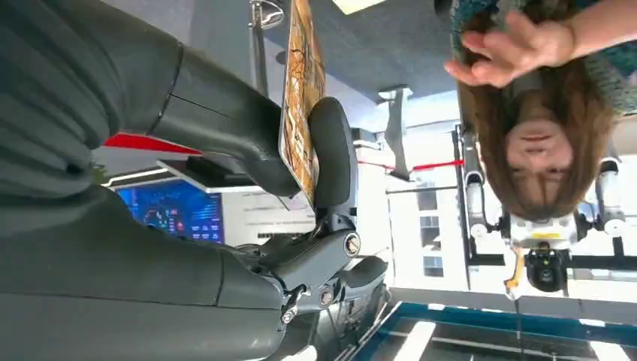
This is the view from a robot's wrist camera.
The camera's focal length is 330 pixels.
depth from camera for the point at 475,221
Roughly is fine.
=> 2.0 m
